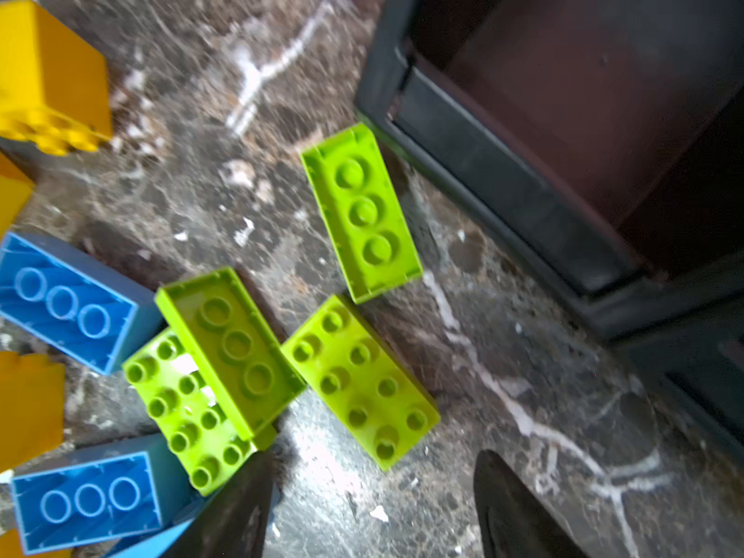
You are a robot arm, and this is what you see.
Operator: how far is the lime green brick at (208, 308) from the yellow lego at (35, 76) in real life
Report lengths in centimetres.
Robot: 10.4 centimetres
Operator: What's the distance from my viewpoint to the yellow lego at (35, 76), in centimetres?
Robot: 11.9 centimetres
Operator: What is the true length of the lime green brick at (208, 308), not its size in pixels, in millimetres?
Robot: 64 millimetres
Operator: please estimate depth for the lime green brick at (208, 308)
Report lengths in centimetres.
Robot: 13.2 centimetres
